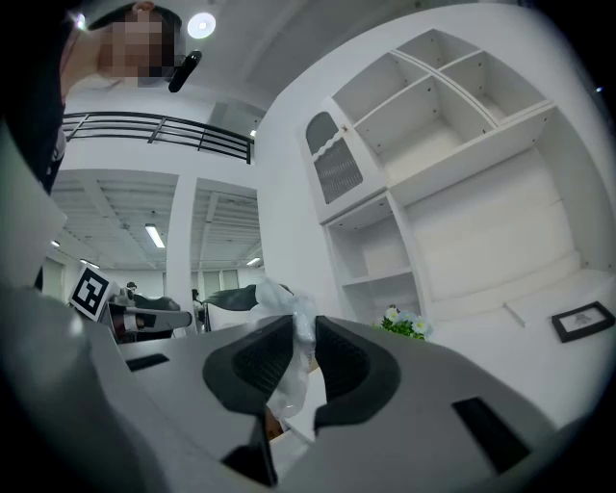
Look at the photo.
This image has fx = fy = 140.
Please report the distance between the lens and the point at (x=220, y=275). No need to be exact.
Answer:
590 cm
Estimate the distance between the camera and the point at (x=421, y=235). No need to be exact.
Answer:
52 cm
Can you tell me whether the point at (x=179, y=252) or the point at (x=223, y=188) is closer to the camera?
Answer:
The point at (x=179, y=252)
Need the closer of the point at (x=221, y=239) and the point at (x=295, y=255) to the camera.
Answer:
The point at (x=295, y=255)
Can you tell how far the point at (x=306, y=155) is from the camera? No need to be exact.
Answer:
69 cm
Between the point at (x=220, y=275) and the point at (x=221, y=239), how far is it? No need to be exact.
Answer:
327 cm
Find the real distance, not the image one, between the point at (x=223, y=188) and the point at (x=306, y=155). No need to be exact.
Answer:
152 cm
